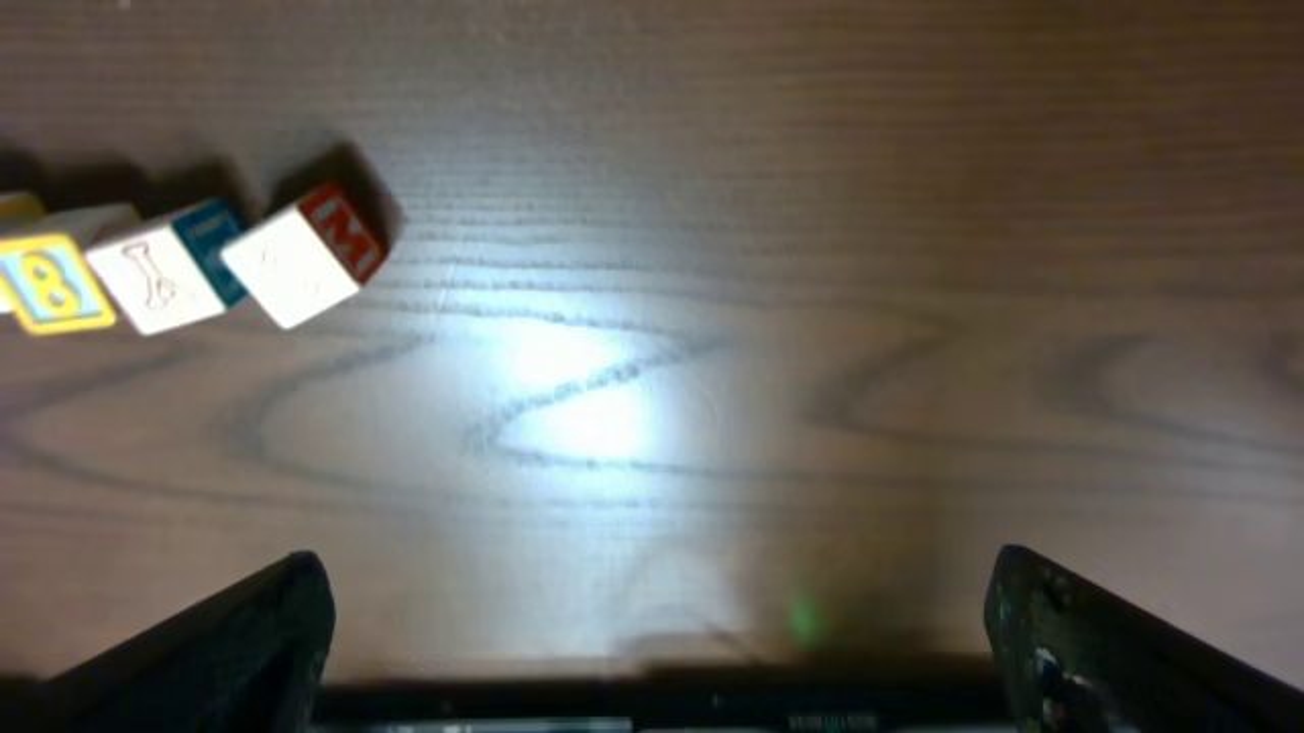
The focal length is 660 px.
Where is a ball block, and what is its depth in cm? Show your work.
Position in the image: (51, 292)
Endpoints: (63, 213), (79, 330)
Span in pixels = √((79 - 63)² + (330 - 213)²) = 118 px
Actual span ≈ 3.6 cm
Depth = focal length · actual span / span in pixels = 660 · 3.6 / 118 = 20.1 cm
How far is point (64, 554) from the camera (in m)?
0.292
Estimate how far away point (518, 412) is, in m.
0.260
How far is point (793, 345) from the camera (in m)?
0.248
